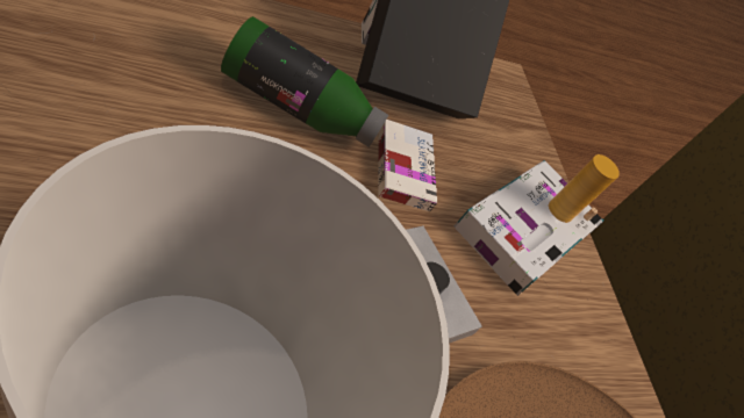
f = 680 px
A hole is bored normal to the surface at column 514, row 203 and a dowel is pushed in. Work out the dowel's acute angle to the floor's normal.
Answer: 0°
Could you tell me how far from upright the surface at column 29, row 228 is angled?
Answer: 4°
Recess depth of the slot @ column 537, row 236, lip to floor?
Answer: 0.4 cm
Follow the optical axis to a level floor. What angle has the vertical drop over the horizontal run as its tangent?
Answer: 45°
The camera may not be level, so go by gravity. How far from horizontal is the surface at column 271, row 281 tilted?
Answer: 77°
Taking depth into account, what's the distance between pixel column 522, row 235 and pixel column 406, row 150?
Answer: 11.5 cm
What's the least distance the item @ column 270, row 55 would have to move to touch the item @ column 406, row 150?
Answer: 0.7 cm
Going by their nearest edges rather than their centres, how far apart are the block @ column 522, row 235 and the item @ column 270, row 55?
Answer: 9.1 cm
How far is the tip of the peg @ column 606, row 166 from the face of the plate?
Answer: 6.0 cm
